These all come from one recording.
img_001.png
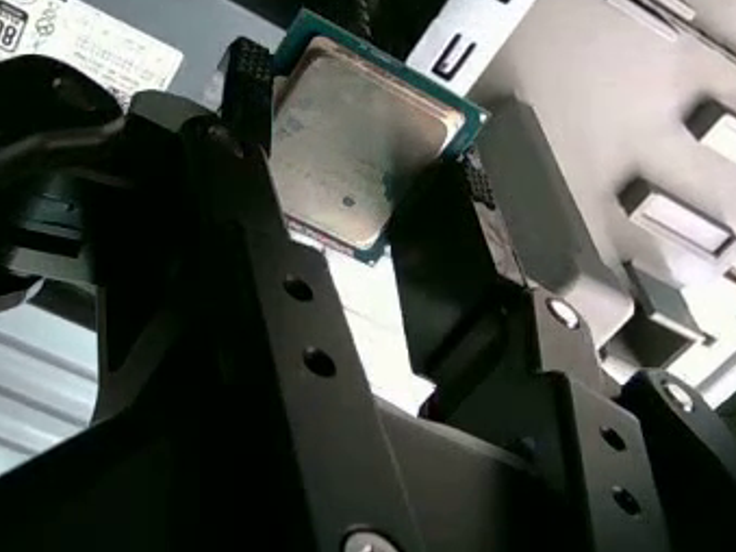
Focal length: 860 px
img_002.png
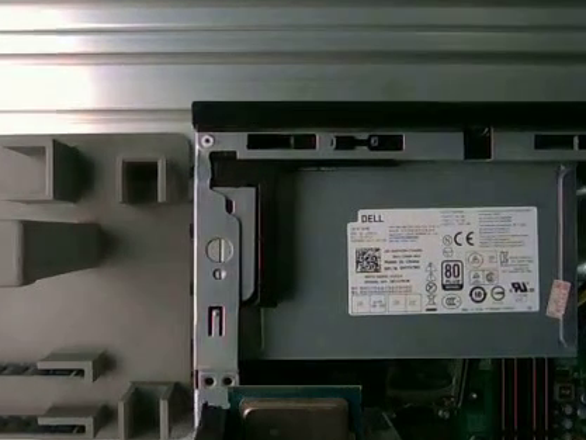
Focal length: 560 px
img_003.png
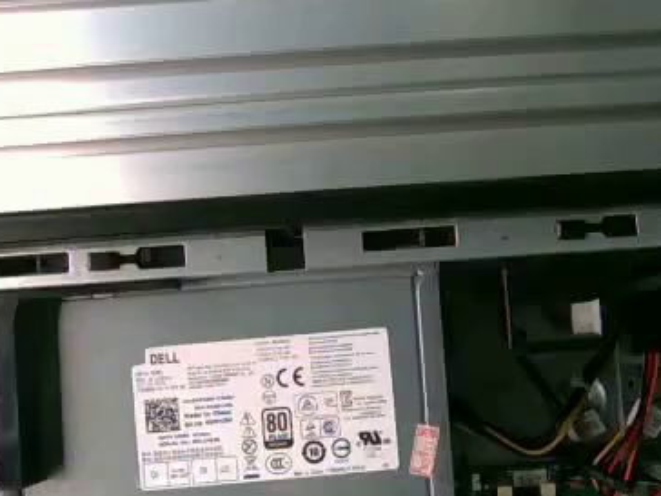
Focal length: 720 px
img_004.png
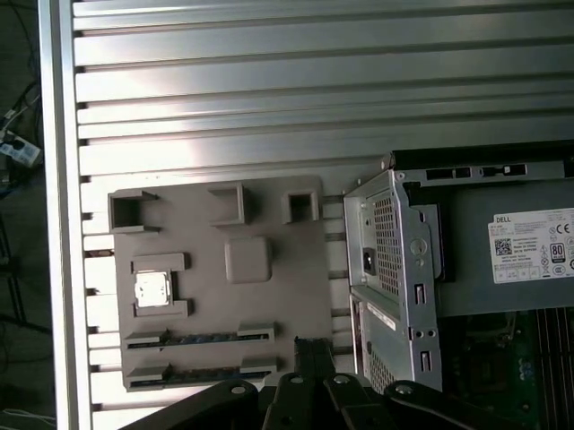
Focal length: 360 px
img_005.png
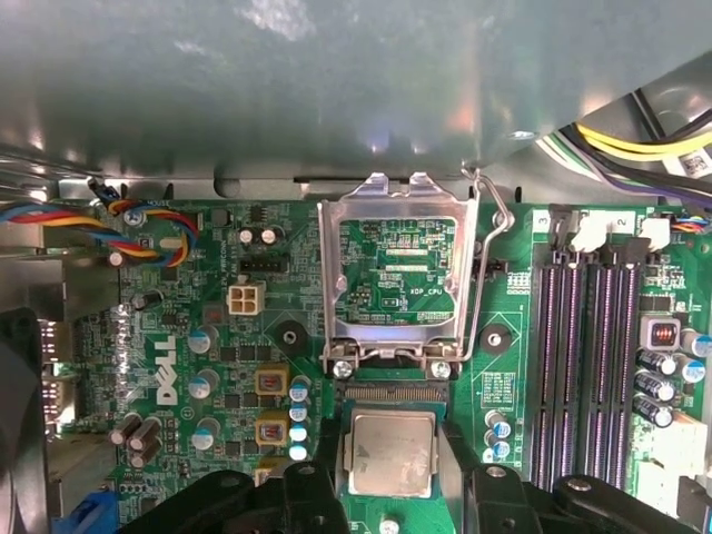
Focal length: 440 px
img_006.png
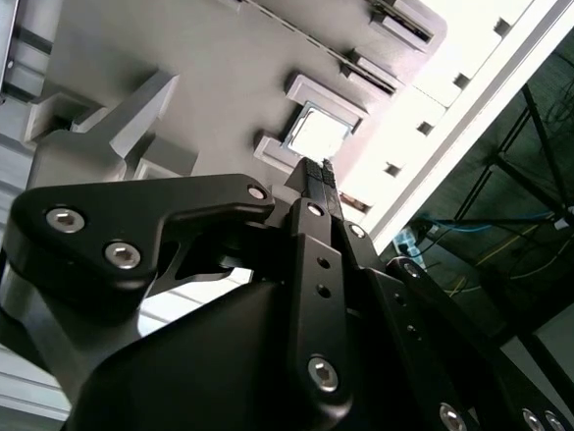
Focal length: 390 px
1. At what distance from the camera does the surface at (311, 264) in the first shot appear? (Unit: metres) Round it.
about 0.09 m
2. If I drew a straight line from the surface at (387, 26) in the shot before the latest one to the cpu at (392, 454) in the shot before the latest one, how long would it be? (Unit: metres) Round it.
about 0.14 m
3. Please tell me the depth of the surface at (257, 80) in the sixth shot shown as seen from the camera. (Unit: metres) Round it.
about 0.26 m
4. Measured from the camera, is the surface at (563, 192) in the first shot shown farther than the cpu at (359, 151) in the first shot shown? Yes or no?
yes
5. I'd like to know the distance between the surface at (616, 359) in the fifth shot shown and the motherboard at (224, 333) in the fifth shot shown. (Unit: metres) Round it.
about 0.14 m
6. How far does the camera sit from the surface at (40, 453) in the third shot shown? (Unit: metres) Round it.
about 0.21 m
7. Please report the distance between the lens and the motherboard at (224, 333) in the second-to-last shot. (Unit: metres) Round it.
about 0.16 m
